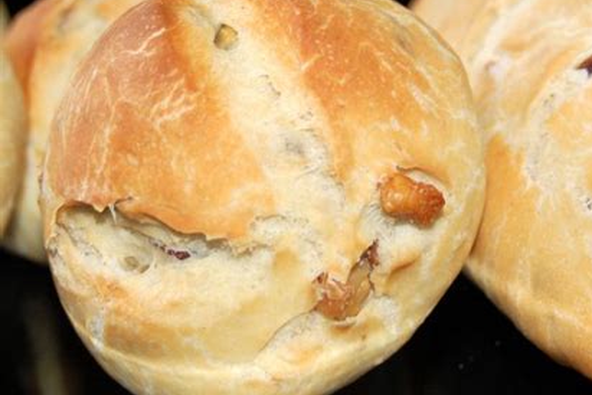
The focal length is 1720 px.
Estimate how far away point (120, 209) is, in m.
0.292
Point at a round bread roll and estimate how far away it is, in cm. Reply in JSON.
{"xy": [258, 192], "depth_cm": 28.6}
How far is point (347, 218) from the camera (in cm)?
29.0
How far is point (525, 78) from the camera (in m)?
0.322
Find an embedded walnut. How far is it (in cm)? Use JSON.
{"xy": [349, 290], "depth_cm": 28.9}
